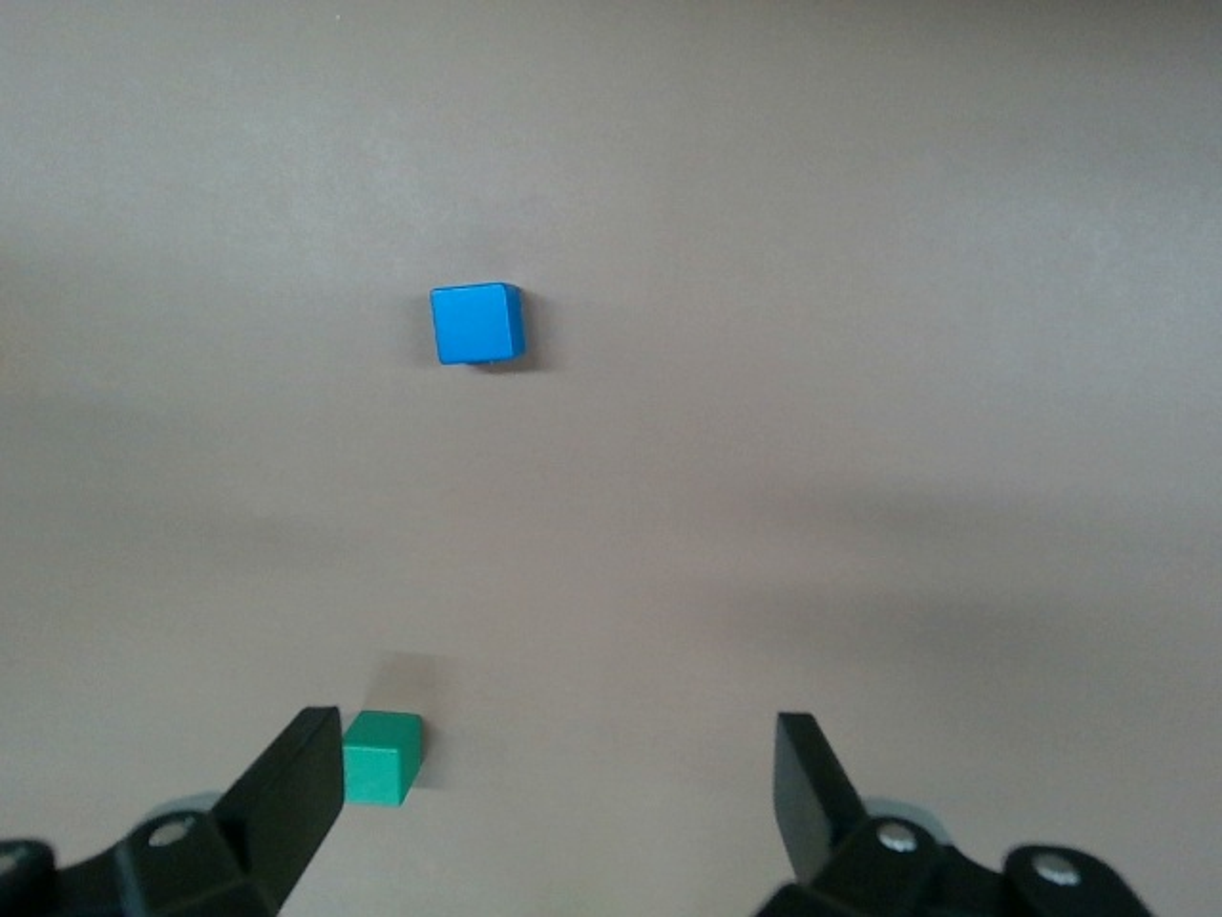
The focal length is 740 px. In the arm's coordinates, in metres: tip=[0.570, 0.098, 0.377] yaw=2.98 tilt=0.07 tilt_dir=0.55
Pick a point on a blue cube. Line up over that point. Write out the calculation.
Blue cube: at (478, 323)
Spot straight below the gripper: (625, 457)
Offset right in the image ≈ -0.092 m
Offset up in the image ≈ 0.097 m
Image right, in the arm's axes = (cos(yaw), sin(yaw)) = (cos(2.98), sin(2.98)) = (-0.987, 0.161)
Image up, in the arm's axes = (-sin(yaw), cos(yaw)) = (-0.161, -0.987)
Move = offset right × image right + offset up × image up = -0.092 × (-0.987, 0.161) + 0.097 × (-0.161, -0.987) = (0.075, -0.111) m
New position = tip + move = (0.570, 0.098) + (0.075, -0.111) = (0.645, -0.013) m
Distance to move = √(0.075² + (-0.111)²) = 0.134 m
Lined up to begin with (within 0.02 m)? 0.134 ≥ 0.02, so no
